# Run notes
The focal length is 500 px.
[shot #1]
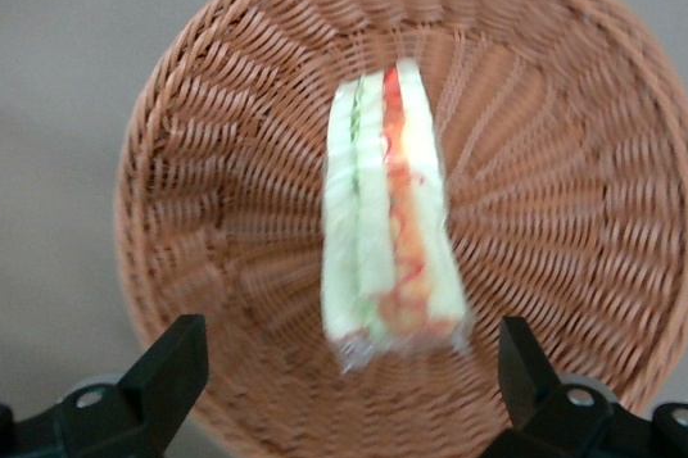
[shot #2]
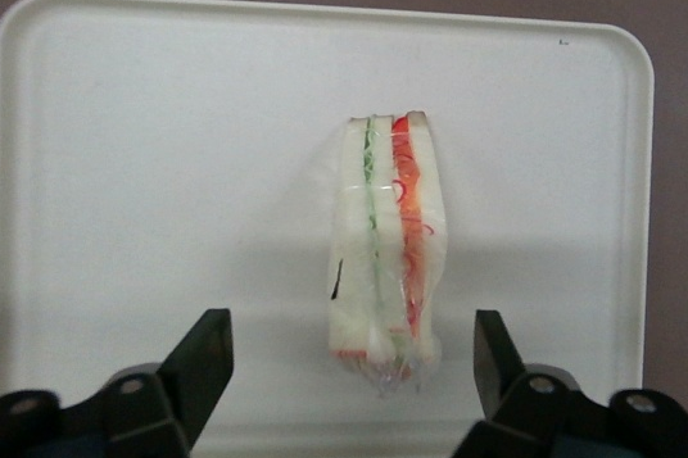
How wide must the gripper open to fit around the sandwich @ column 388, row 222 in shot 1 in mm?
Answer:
Approx. 50 mm
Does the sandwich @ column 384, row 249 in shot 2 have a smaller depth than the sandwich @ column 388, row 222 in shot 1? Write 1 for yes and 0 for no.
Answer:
0
